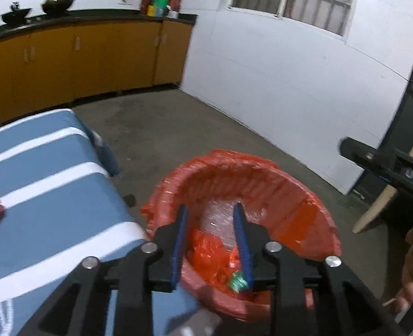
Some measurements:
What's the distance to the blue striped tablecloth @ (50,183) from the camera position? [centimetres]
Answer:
I'd say 22.4 cm.
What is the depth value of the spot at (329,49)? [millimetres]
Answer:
It's 963 mm away.
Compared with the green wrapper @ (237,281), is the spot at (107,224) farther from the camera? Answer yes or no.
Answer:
no
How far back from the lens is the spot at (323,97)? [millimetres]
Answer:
Somewhere near 1124 mm.
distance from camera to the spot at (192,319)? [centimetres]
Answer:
Around 14.6 cm.
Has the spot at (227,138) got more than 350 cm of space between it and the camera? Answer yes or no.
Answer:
no
